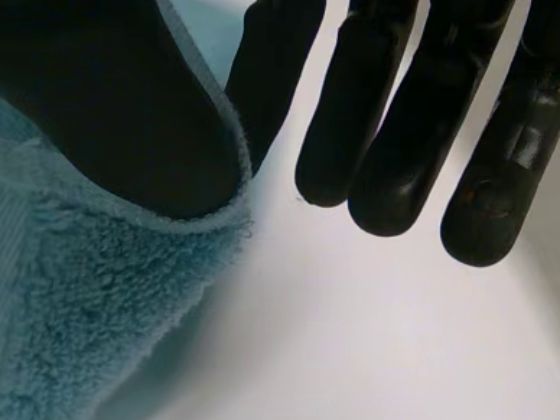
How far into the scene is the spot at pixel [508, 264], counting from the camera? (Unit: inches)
22.6 inches

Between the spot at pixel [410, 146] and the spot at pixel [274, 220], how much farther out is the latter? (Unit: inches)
9.1 inches

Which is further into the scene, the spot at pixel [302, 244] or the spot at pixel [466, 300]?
the spot at pixel [466, 300]

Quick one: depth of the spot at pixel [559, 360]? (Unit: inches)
22.3 inches

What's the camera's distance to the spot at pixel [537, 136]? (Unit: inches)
4.6 inches

